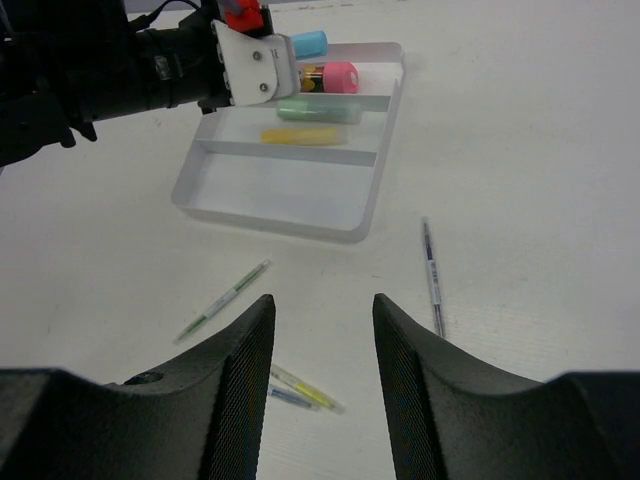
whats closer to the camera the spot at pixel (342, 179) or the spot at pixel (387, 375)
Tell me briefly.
The spot at pixel (387, 375), it seems.

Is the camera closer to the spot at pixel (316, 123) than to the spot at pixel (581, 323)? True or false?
False

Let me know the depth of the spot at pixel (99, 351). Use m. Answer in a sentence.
The spot at pixel (99, 351) sits about 0.51 m away.

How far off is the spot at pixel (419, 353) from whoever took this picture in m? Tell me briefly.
0.09 m.

